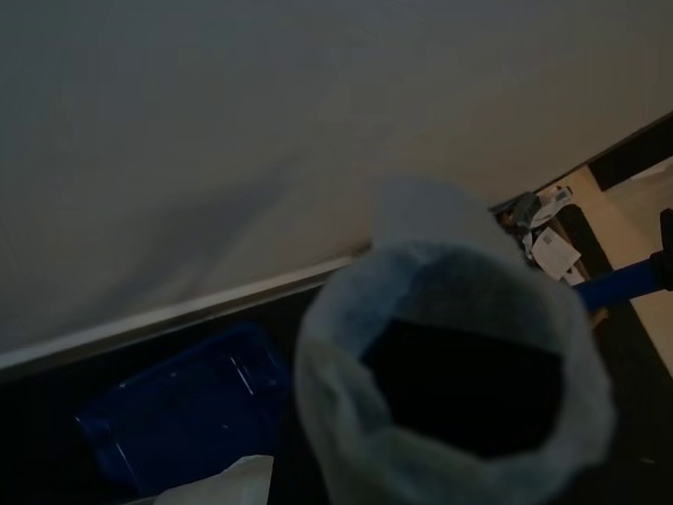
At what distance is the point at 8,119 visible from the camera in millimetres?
214

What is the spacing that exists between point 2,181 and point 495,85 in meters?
0.35

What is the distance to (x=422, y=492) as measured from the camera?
2.38 inches

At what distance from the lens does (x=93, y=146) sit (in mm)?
257

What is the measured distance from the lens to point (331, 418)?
6.4 centimetres

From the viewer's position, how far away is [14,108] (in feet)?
0.69

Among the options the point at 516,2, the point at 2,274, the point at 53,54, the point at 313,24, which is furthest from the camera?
the point at 2,274

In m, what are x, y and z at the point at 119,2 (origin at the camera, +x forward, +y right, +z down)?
(0.181, -0.081, -0.093)

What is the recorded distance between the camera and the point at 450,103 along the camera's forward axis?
39.6 centimetres

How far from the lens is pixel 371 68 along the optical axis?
0.30 metres

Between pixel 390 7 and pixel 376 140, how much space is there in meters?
0.16

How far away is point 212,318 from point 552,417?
0.69m

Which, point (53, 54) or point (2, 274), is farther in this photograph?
point (2, 274)

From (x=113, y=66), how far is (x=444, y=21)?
182 mm

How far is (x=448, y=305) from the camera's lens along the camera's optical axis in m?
0.08

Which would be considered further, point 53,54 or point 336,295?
point 53,54

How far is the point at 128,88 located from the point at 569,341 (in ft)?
0.73

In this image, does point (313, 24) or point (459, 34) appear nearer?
point (313, 24)

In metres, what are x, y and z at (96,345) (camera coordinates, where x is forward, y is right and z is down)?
(0.609, -0.298, 0.116)

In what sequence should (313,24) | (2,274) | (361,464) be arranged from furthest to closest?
(2,274), (313,24), (361,464)

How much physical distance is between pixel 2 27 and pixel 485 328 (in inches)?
7.52

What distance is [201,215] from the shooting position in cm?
40.3

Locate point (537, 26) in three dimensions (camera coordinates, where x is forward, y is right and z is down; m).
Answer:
(0.329, 0.140, -0.158)
